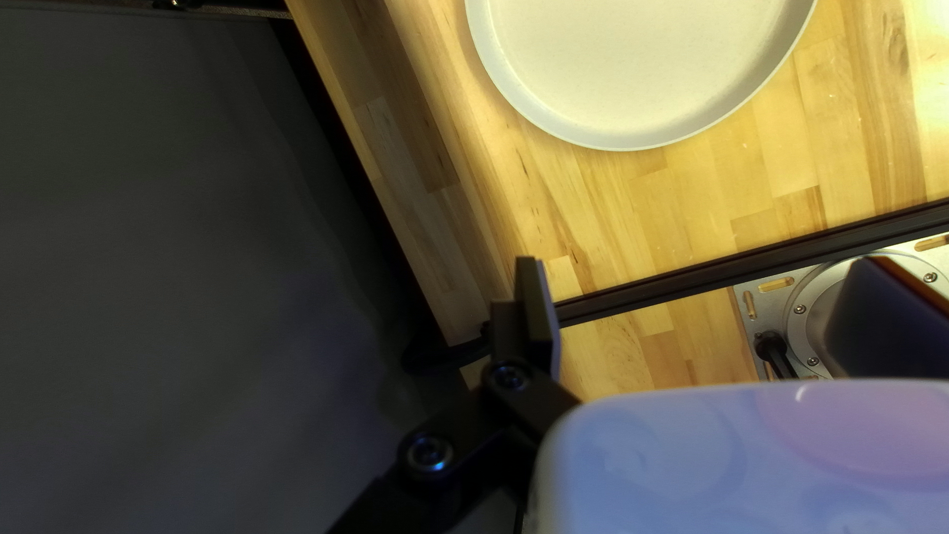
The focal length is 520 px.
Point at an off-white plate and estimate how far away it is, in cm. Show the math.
Position in the image: (632, 68)
Endpoints: (489, 75), (772, 75)
Span in the image = 772 - 489 = 283 px
Real span ≈ 21.4 cm
Depth = focal length × real span / span in the image = 520 × 21.4 / 283 = 39.3 cm
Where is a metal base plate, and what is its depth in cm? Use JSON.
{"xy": [752, 317], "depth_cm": 47.7}
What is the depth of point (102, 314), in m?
0.34
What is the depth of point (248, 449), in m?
0.41
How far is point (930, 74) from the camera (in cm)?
37.9
